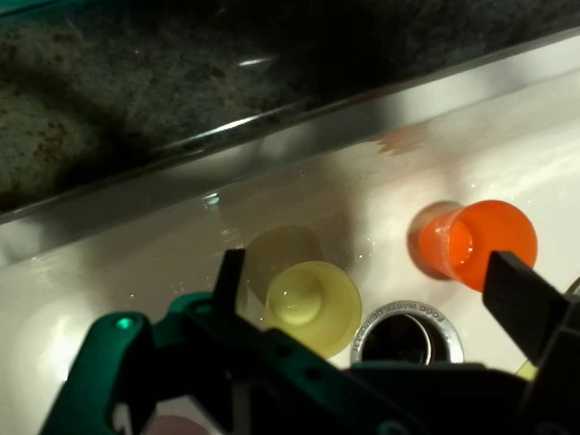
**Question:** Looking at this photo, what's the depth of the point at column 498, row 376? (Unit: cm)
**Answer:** Around 9.5 cm

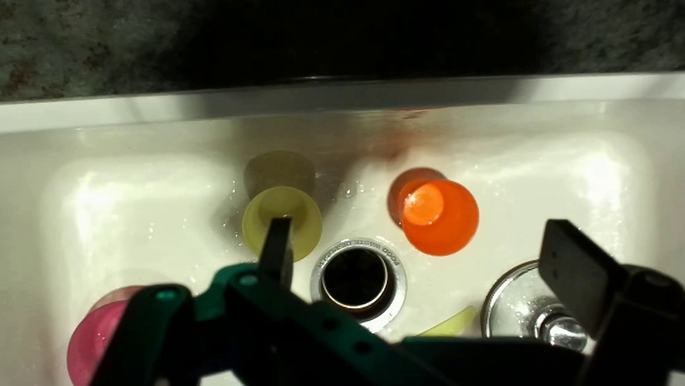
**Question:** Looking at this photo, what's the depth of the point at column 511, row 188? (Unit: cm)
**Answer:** Around 53.9 cm

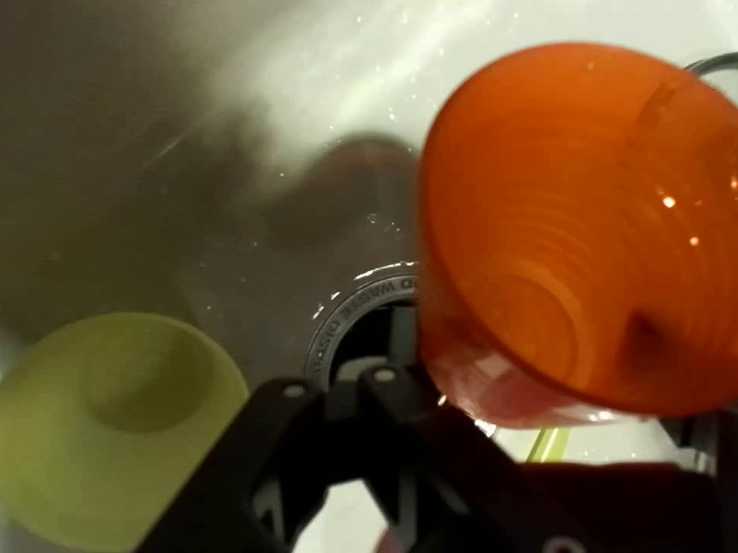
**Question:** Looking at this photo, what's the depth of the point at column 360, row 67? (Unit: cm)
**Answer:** Around 27.6 cm

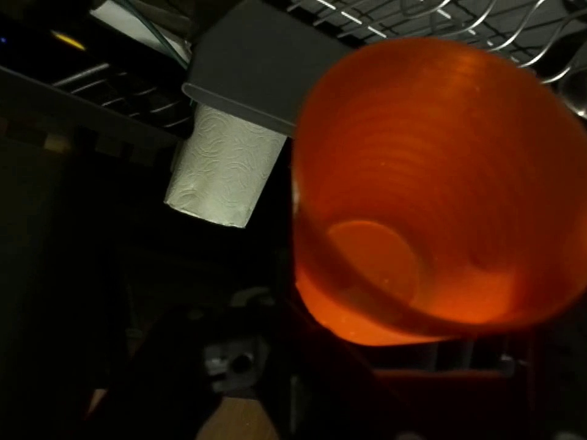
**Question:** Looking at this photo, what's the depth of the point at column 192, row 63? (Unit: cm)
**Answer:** Around 38.8 cm

